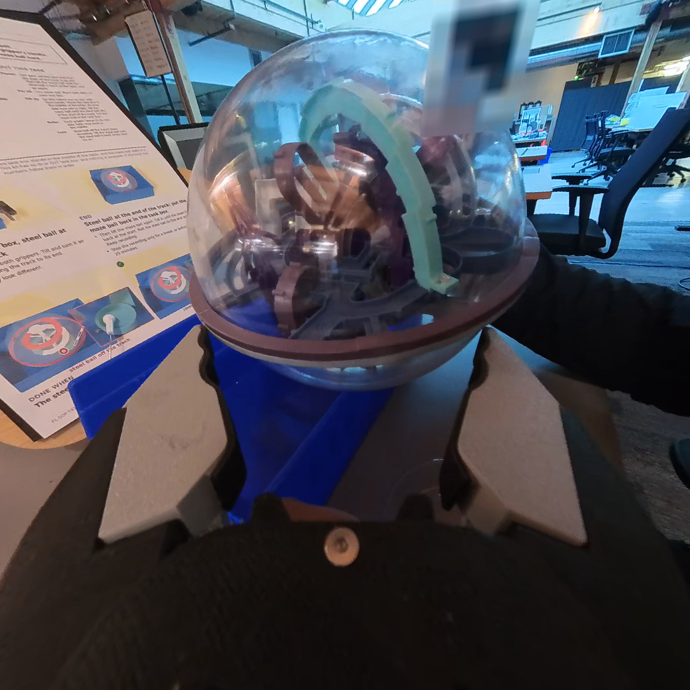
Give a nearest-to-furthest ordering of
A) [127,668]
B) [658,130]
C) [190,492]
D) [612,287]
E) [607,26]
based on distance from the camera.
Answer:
[127,668]
[190,492]
[612,287]
[658,130]
[607,26]

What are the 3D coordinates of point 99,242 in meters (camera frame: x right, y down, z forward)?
(-0.265, -0.111, 0.313)

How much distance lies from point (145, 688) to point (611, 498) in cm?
8.5

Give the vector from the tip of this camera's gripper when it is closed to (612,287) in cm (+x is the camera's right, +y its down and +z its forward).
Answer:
(25.5, -4.0, 12.4)

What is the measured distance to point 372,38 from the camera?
4.04 inches

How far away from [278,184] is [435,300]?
6.5 centimetres

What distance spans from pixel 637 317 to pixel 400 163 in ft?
1.021

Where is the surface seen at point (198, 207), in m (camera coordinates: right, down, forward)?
(-0.056, -0.052, 0.111)

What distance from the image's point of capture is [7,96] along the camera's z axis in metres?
0.305

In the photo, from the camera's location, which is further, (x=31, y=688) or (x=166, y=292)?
(x=166, y=292)

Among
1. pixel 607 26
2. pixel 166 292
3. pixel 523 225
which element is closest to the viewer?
pixel 523 225

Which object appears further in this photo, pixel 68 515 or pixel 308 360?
pixel 308 360

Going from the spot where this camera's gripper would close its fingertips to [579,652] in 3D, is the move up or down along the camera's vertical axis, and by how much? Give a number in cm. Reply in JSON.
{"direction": "down", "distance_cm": 5.7}

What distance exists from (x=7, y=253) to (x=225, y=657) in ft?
1.271

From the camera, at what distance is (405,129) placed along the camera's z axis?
8.8cm

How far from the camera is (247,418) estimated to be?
31.9 cm

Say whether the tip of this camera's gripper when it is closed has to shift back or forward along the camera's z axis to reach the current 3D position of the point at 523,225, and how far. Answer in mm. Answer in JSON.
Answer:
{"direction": "back", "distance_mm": 46}

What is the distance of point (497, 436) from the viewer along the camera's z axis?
7.4 cm

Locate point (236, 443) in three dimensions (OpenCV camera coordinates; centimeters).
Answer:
(-2.8, 2.5, 7.3)

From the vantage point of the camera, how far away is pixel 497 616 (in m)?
0.042

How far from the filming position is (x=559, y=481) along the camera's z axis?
0.209 ft

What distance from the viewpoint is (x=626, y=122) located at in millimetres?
4681

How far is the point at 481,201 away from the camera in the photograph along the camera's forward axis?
0.098 metres

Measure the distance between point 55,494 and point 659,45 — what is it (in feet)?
28.510

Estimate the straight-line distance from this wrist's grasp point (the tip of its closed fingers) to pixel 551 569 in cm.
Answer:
12.1

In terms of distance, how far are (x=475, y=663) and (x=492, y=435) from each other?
0.148ft
